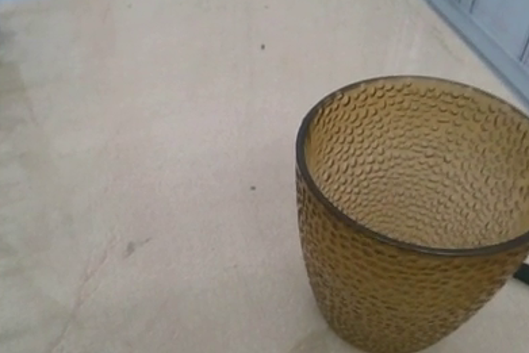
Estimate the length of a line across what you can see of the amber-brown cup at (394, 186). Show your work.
Physical size ~ 7.3 cm
Edge pixels: (314, 107), (497, 289)
Size in pixels = sqrt((497 - 314)**2 + (289 - 107)**2) = 258 px
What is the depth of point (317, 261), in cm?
16.0
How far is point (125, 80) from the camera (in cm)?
31.4
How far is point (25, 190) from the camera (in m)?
0.257
